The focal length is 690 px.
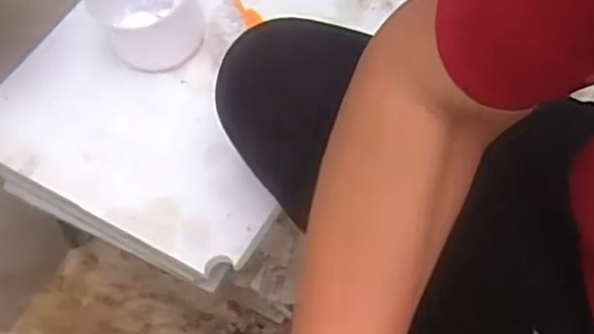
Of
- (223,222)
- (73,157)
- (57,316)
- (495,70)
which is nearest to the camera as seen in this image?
(495,70)

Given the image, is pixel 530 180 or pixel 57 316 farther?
pixel 57 316

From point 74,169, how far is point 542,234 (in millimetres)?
453

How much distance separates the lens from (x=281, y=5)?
30.28 inches

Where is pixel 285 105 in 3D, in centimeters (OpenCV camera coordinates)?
(-0.9, -5.3, 59.6)

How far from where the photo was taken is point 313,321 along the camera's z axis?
1.138 ft

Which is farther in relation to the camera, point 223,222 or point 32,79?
point 32,79

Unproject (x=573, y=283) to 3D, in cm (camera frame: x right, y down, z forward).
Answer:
(21.6, 9.1, 52.4)

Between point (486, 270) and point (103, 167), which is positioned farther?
point (103, 167)

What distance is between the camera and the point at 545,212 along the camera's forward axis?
53.7cm

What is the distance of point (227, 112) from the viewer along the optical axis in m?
0.601

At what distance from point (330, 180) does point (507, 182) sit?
0.245 m

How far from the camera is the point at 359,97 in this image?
1.136ft

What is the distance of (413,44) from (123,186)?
43.4cm

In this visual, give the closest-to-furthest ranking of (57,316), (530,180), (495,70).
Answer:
(495,70)
(530,180)
(57,316)

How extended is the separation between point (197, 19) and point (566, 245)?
448 millimetres

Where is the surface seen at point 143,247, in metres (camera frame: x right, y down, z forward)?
(-0.144, 0.077, 0.674)

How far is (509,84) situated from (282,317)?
0.520m

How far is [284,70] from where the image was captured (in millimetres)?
581

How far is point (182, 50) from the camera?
29.48 inches

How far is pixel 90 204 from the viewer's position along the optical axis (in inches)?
27.02

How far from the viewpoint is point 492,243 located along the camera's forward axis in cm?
54.5

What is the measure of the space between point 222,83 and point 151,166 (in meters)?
0.162
